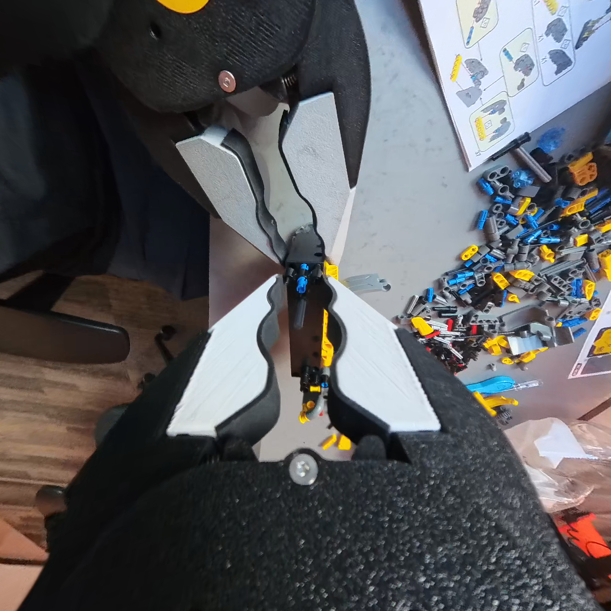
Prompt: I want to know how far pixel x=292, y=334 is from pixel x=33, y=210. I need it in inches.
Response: 10.2 inches

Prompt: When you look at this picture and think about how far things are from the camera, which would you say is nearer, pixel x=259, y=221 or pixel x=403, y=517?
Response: Pixel x=403, y=517

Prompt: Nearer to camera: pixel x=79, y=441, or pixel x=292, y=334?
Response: Pixel x=292, y=334

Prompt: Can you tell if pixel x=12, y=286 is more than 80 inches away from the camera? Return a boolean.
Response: False

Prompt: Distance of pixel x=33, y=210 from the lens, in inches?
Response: 8.9 inches

